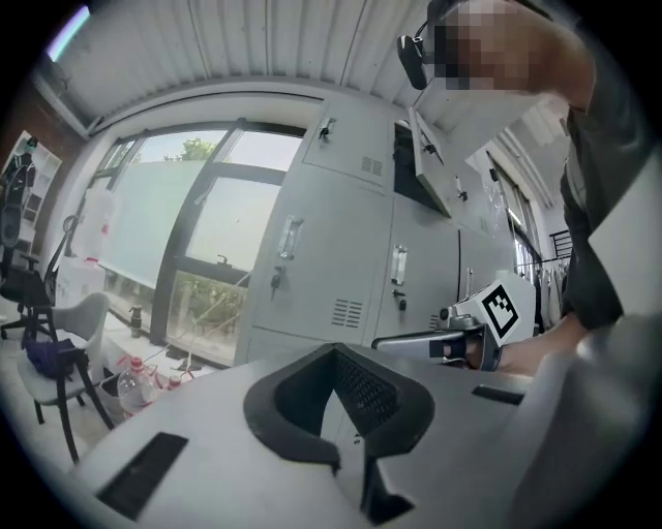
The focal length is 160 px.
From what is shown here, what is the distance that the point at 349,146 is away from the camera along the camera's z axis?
0.451 m

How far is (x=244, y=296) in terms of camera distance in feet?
3.337

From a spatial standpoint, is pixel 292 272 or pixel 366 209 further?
pixel 366 209

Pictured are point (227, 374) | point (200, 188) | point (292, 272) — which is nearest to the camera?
point (227, 374)

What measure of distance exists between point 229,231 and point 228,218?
0.113 metres

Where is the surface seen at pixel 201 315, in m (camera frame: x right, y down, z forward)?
(-0.948, 0.381, 0.942)

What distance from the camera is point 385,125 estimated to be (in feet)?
1.679

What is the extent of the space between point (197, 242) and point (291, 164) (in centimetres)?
107.4

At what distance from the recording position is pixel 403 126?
53.9 centimetres

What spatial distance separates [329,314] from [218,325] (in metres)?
1.048

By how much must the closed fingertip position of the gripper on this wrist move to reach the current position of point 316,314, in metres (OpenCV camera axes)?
(-0.038, 0.063, 0.241)

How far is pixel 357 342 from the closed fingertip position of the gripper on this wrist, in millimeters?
290

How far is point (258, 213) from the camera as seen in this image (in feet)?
3.548

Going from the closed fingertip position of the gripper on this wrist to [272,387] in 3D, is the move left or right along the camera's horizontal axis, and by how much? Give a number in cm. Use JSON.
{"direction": "left", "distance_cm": 3.2}

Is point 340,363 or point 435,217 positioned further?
point 435,217

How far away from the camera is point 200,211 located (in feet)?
3.336

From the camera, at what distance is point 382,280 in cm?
39.3

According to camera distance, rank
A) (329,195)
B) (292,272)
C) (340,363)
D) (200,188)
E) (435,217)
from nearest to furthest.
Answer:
(340,363) < (292,272) < (329,195) < (435,217) < (200,188)

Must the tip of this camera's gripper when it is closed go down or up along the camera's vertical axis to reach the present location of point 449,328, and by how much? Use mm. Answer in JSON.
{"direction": "down", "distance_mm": 31}

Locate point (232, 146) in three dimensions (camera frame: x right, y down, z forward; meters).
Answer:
(-0.940, -1.156, 1.160)

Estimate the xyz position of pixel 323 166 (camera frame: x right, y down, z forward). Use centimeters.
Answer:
(-1.7, -29.0, 41.8)

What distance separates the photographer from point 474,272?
467 mm

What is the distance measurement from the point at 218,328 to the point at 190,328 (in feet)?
0.829

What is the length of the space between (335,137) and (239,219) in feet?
3.036

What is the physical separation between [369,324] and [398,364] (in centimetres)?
31.3

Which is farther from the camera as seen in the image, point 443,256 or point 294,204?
point 443,256

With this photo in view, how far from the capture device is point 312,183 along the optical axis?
0.403 meters
